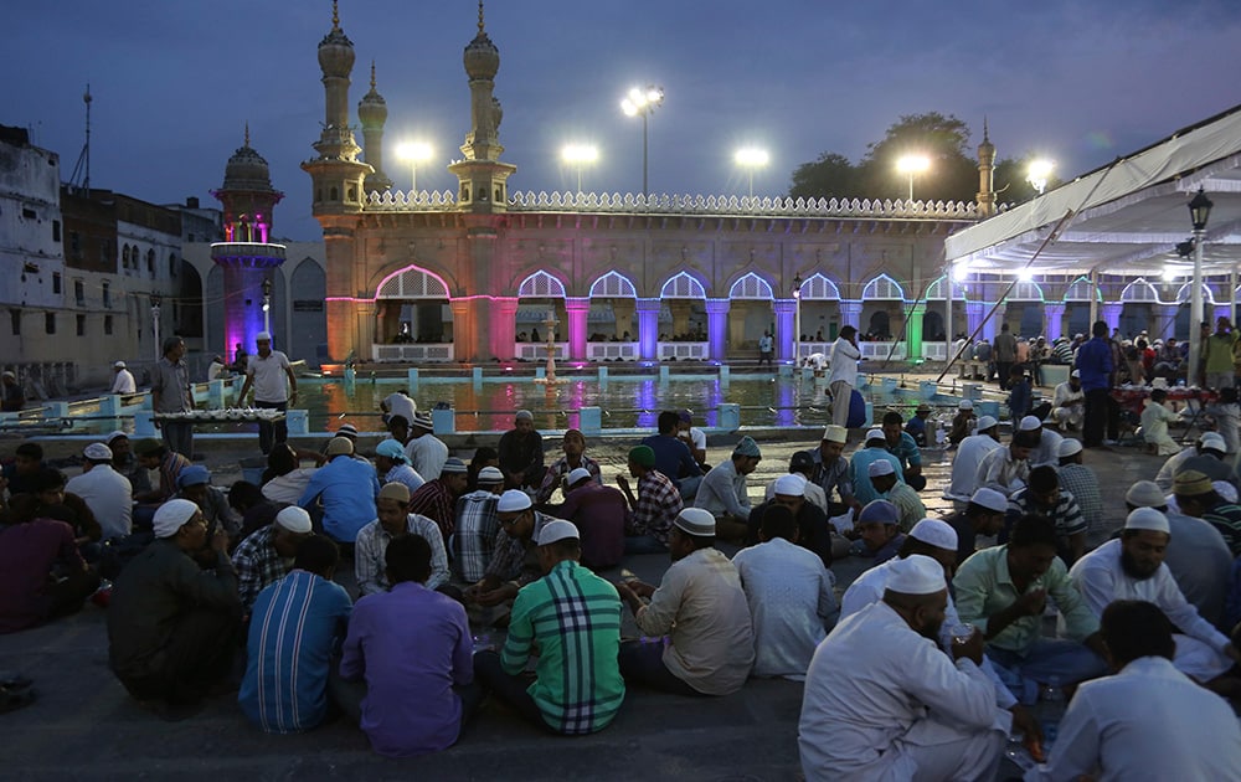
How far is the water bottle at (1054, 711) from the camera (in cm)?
407.4
